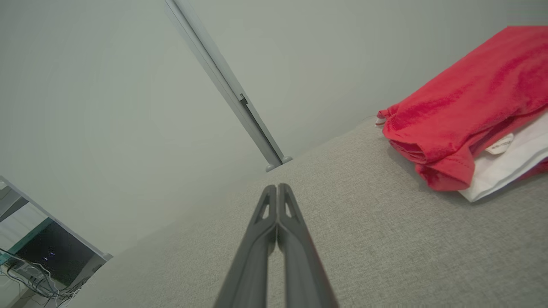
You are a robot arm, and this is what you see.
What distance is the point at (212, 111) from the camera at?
68 cm.
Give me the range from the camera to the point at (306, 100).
65 cm.
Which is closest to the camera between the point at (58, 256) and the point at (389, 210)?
The point at (389, 210).
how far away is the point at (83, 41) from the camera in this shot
57 cm.
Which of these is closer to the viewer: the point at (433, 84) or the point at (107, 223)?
The point at (433, 84).
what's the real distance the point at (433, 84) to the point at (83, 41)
84 cm.
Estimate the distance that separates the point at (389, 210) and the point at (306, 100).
52 cm.
